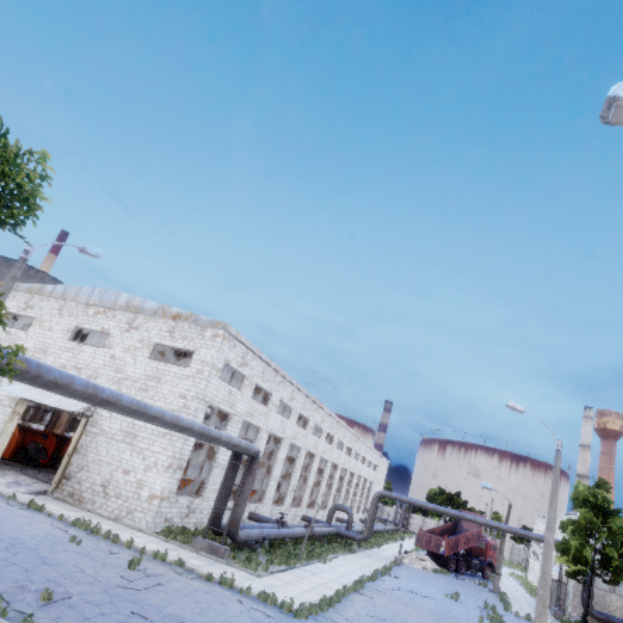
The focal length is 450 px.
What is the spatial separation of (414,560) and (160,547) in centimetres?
2714

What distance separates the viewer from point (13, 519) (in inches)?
717

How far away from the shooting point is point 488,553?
4383 cm

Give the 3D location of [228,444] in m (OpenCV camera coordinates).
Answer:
(-3.57, 5.88, 19.76)

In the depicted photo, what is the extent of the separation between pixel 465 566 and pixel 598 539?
16943 mm

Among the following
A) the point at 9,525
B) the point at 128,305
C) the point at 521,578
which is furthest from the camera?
the point at 521,578

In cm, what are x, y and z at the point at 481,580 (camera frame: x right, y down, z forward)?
(1684, 2654, 4211)

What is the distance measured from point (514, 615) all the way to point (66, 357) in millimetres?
33089

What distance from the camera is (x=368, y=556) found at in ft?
119

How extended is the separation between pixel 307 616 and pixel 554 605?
30889 mm

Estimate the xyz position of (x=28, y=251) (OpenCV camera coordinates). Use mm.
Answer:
(-9132, -1873, 15409)

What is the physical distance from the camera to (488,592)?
114 feet

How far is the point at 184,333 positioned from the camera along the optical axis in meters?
27.1

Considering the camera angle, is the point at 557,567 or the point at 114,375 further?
the point at 557,567

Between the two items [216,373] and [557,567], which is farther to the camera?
[557,567]

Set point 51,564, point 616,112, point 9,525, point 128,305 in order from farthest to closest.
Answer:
point 128,305
point 9,525
point 51,564
point 616,112

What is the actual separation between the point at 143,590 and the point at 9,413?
64.2 feet

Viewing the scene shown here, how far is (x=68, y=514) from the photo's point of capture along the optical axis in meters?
21.8

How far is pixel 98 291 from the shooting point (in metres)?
30.3

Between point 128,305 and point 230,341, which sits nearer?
point 230,341

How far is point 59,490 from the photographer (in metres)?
25.1

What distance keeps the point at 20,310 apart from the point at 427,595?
106 feet

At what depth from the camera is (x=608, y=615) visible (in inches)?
1221
